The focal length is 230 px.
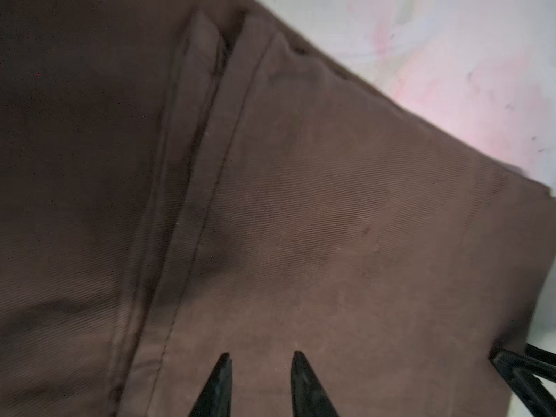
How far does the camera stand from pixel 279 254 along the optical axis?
13.8 centimetres

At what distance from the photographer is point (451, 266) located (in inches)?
7.56

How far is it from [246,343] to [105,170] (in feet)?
0.381

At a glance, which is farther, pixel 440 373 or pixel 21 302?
pixel 440 373

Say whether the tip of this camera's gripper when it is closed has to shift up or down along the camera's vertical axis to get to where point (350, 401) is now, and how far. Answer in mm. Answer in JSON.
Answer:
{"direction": "down", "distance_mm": 70}

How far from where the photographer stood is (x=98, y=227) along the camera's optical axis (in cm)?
11.0

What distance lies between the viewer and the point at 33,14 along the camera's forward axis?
0.096 m

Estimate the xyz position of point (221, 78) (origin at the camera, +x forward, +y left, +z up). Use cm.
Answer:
(12.4, 3.0, 6.2)

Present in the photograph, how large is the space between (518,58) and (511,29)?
0.078 ft

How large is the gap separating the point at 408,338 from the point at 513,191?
0.499ft

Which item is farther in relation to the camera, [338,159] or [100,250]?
[338,159]

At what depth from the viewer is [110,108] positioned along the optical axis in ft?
0.357

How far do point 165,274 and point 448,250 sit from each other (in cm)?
20.4

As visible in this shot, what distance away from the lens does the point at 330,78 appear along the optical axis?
0.484 feet

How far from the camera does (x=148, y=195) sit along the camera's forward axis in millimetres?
117

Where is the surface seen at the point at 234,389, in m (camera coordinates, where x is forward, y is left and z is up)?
(0.132, 0.027, -0.102)

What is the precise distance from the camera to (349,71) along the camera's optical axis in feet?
0.546

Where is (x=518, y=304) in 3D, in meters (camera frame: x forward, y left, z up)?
(0.228, -0.222, -0.083)

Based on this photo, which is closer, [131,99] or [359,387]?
[131,99]

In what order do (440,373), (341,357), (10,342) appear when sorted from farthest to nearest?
1. (440,373)
2. (341,357)
3. (10,342)

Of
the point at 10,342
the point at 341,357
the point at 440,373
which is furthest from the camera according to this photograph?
the point at 440,373

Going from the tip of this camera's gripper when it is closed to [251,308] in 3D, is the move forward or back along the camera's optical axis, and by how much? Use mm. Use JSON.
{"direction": "forward", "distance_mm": 45}

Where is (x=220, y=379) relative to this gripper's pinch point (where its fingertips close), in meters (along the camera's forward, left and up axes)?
(-0.019, 0.011, 0.006)

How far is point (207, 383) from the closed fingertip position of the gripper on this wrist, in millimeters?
26

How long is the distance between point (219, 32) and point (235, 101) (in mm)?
34

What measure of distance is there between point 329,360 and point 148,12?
20.7 cm

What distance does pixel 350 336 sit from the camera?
0.514 feet
